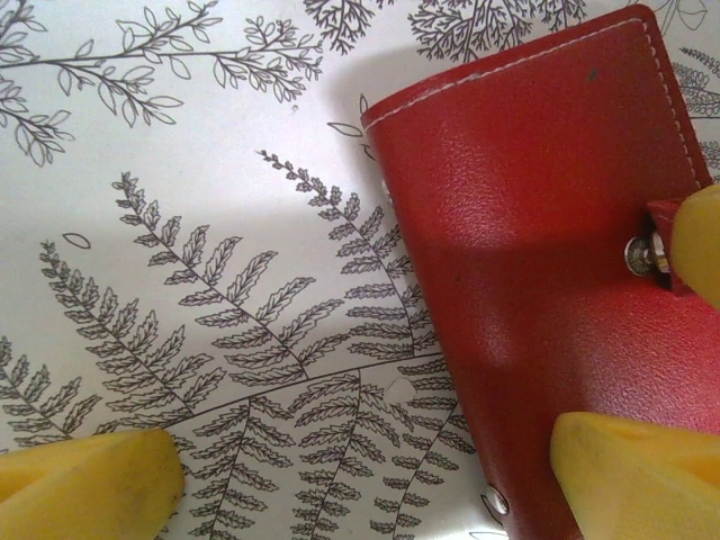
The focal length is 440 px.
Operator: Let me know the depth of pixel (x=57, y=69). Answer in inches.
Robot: 3.4
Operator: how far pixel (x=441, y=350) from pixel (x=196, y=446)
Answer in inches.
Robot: 2.2
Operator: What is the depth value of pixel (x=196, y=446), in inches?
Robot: 3.6
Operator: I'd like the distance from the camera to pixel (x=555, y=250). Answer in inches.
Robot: 3.5
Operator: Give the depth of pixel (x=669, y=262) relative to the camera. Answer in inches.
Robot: 3.5
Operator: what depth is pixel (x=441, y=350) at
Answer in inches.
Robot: 3.8
